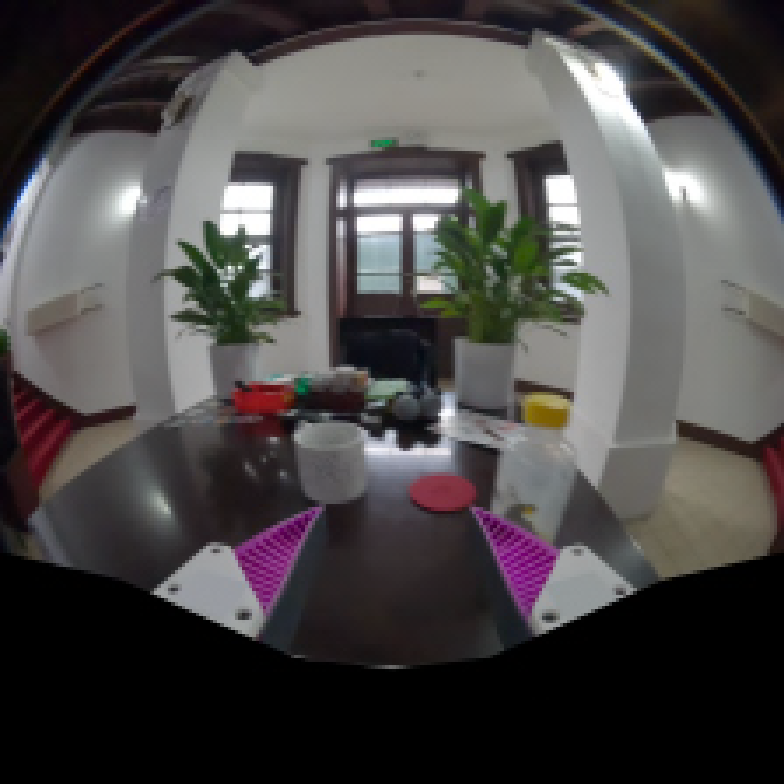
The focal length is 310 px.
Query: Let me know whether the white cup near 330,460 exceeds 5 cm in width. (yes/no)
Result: yes
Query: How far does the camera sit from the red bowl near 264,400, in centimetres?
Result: ~66.2 cm
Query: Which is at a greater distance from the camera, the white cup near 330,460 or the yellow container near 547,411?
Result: the white cup
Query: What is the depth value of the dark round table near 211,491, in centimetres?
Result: ~36.2 cm
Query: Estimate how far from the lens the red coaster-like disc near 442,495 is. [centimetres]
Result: ~37.9 cm
